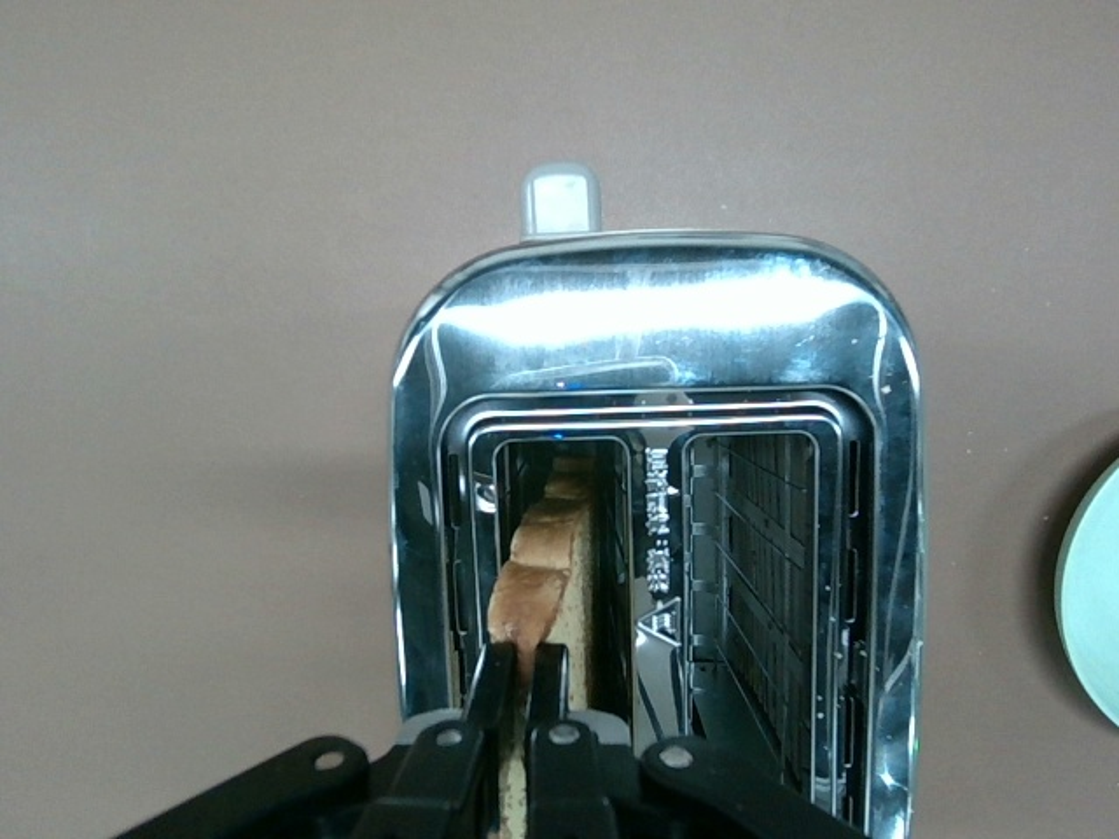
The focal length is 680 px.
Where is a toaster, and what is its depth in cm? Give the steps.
Location: (728, 374)
Endpoints: (391, 416), (923, 553)
Size in the image = √((923 − 391)² + (553 − 416)²) = 549 px
Actual size ≈ 15.3 cm
Depth = focal length × actual size ÷ size in the image = 680 × 15.3 ÷ 549 = 19.0 cm
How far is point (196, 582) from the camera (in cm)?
38.1
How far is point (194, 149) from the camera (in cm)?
35.3
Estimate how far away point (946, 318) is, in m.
0.359
